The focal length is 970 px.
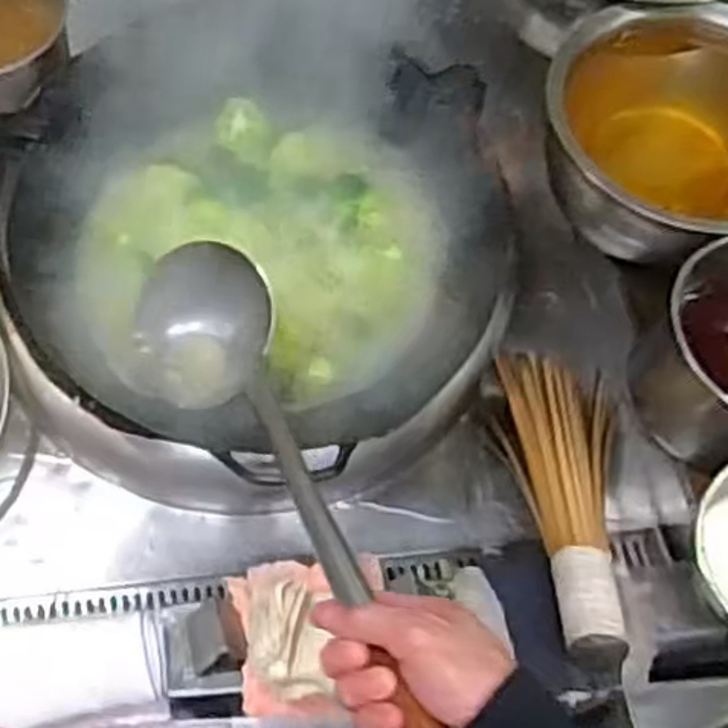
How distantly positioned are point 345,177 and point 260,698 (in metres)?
0.492

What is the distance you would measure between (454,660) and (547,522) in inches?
15.09

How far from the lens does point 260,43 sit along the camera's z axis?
857mm

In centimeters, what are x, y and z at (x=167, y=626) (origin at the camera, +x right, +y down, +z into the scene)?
(-16.5, 21.9, 77.8)

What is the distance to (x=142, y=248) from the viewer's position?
0.897 metres

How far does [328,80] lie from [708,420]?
1.498 feet

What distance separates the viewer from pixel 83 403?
861 mm

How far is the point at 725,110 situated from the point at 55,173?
2.061ft

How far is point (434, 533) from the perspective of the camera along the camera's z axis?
941 mm

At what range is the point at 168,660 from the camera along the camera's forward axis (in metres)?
0.765

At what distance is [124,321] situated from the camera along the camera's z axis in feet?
2.804

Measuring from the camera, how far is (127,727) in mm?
771

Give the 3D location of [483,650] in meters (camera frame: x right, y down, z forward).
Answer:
(0.059, 0.150, 0.512)

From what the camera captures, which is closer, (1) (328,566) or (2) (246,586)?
(1) (328,566)

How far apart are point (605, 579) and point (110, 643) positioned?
1.325 feet

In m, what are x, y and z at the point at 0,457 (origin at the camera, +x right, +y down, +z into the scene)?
(-0.362, 0.093, 0.915)

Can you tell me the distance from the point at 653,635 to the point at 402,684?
0.408m

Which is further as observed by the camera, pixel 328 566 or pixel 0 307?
pixel 0 307

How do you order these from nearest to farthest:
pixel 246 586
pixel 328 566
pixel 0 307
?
1. pixel 328 566
2. pixel 246 586
3. pixel 0 307

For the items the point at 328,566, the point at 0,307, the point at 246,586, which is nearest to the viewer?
the point at 328,566

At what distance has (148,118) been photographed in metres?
0.882

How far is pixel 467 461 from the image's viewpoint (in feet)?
3.211
